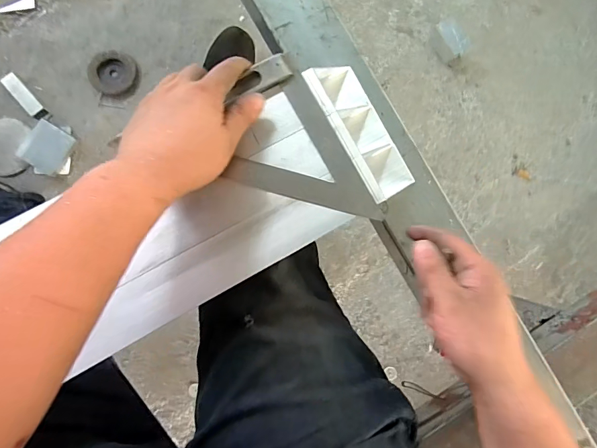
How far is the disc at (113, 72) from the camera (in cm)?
82.2
